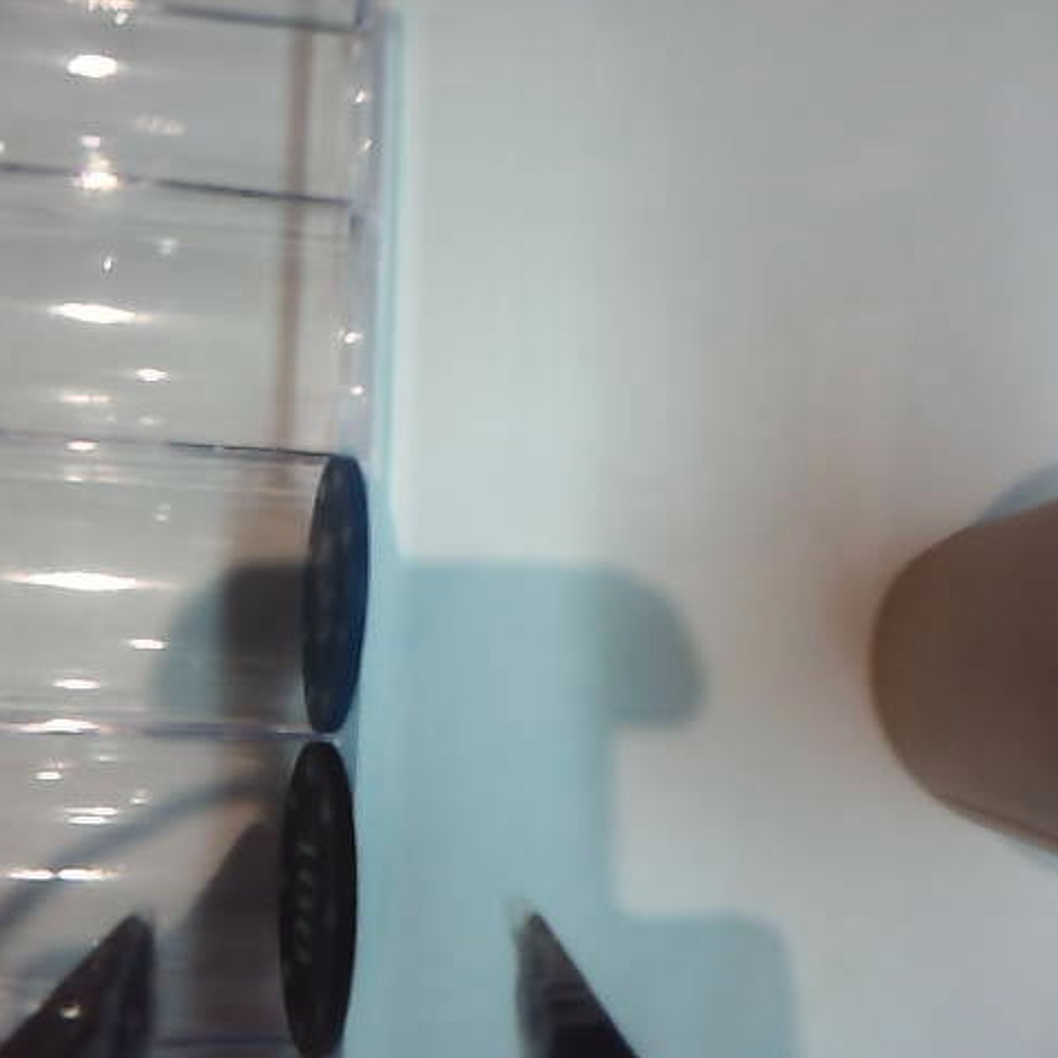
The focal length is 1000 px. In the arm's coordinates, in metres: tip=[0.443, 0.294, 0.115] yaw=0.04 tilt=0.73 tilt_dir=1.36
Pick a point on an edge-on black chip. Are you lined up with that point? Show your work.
Edge-on black chip: at (315, 882)
Spot straight below the gripper: (309, 861)
Error right in the picture ≈ 0.001 m
Error up in the picture ≈ -0.003 m
Picture right, in the arm's axes = (cos(yaw), sin(yaw)) = (cos(0.04), sin(0.04)) = (0.999, 0.040)
Picture up, in the arm's axes = (-sin(yaw), cos(yaw)) = (-0.040, 0.999)
Move = error right * picture right + error up * picture up = 0.001 * (0.999, 0.040) + (-0.003) * (-0.040, 0.999) = (0.001, -0.003) m
Goal = tip + move = (0.443, 0.294) + (0.001, -0.003) = (0.444, 0.291) m
Distance to move = sqrt(0.001^2 + (-0.003)^2) = 0.003 m
Lined up (within 0.02 m)? 0.003 < 0.02, so yes
